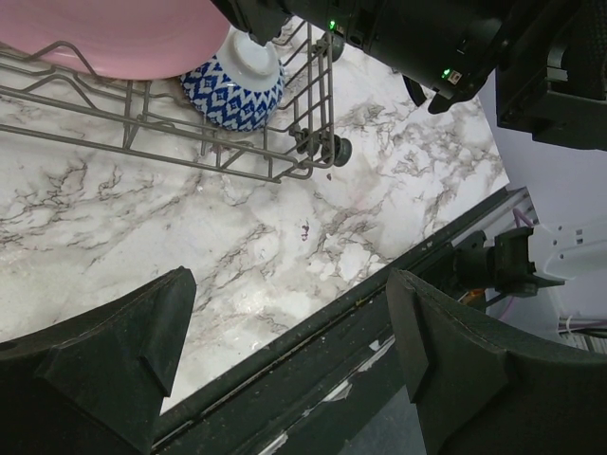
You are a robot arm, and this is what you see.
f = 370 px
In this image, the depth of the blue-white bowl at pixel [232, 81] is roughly 34.7 cm.
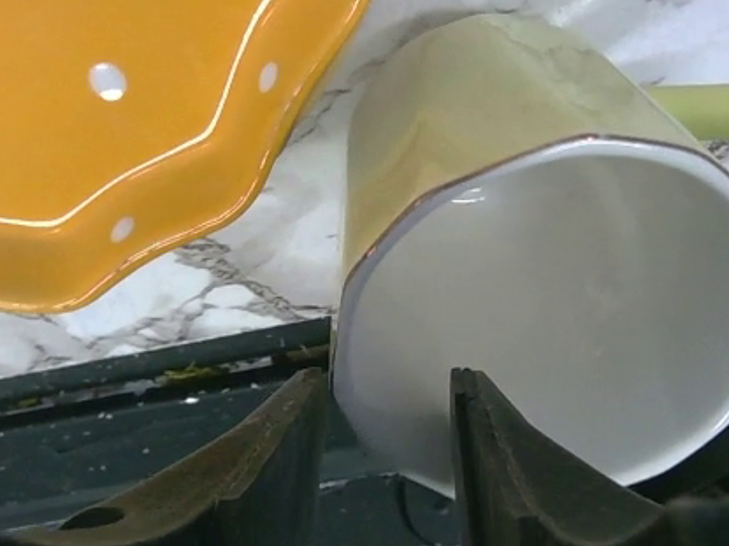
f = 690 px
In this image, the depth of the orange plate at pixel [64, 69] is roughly 14.9 cm.
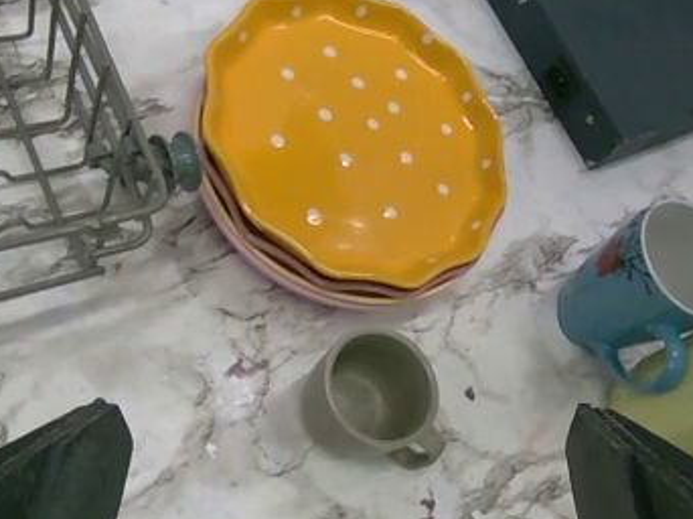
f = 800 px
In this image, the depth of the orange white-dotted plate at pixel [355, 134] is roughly 48.6 cm.
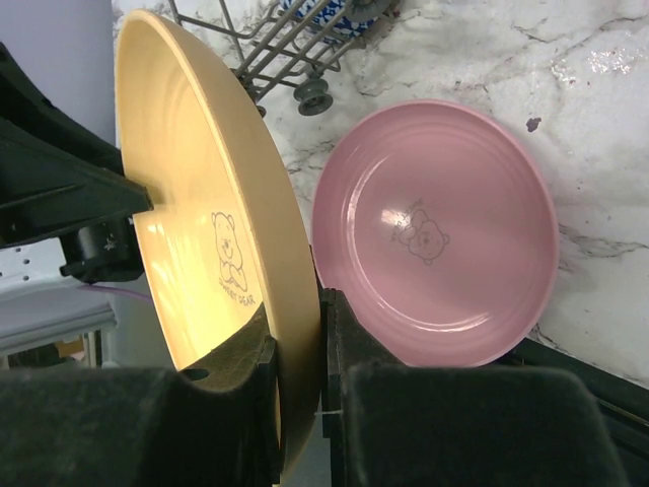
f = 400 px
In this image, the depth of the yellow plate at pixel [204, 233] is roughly 20.8 cm.
